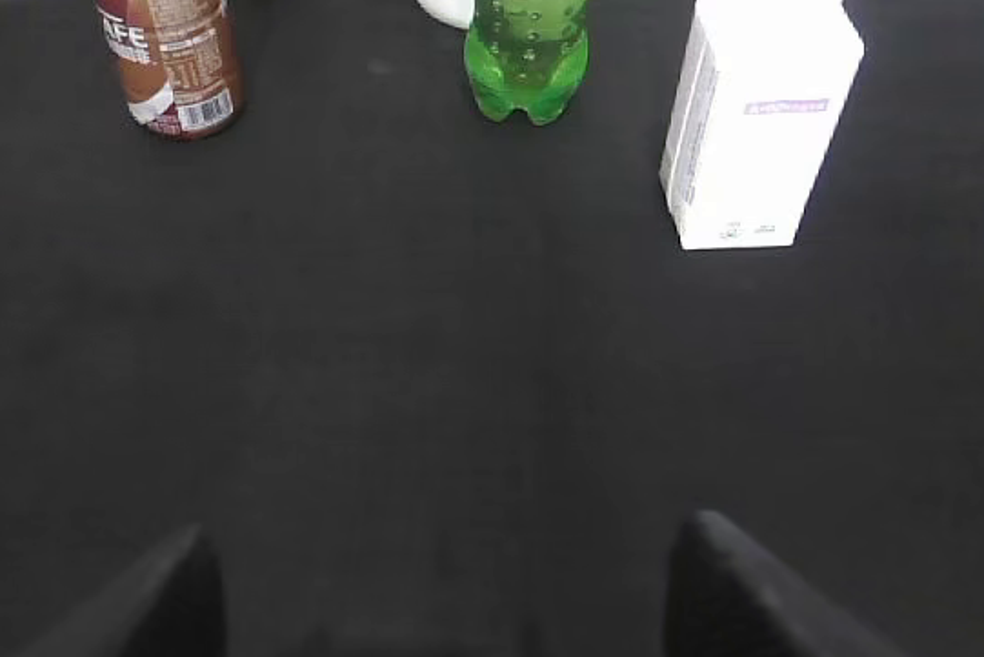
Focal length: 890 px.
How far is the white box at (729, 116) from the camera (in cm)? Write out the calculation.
Real size ≈ 6.3 cm
Opposite edges: (674, 104), (832, 139)
Size in pixels = √((832 - 674)² + (139 - 104)²) = 162 px
Depth = focal length × real size / size in pixels = 890 × 6.3 / 162 = 34.6 cm
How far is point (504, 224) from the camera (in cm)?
38.4
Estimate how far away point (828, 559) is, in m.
0.287
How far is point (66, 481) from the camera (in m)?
0.313
